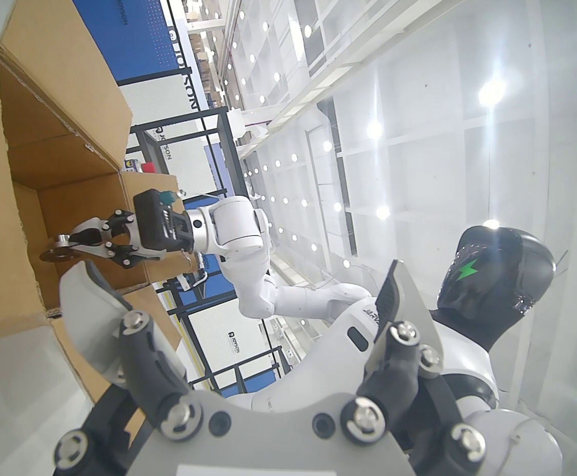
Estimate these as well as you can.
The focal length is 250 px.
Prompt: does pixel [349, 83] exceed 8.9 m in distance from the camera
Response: Nope

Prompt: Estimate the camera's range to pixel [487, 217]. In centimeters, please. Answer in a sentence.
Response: Pixel [487, 217] sits 293.5 cm from the camera.

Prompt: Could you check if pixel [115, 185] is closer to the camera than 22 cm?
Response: Nope

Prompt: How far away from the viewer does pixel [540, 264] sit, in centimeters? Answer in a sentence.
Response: The z-distance from the camera to pixel [540, 264] is 47.2 cm.

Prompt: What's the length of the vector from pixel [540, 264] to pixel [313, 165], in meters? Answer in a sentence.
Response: Taking depth into account, pixel [540, 264] and pixel [313, 165] are 5.712 m apart.

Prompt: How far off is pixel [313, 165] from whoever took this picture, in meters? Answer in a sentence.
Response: The z-distance from the camera to pixel [313, 165] is 5.905 m.

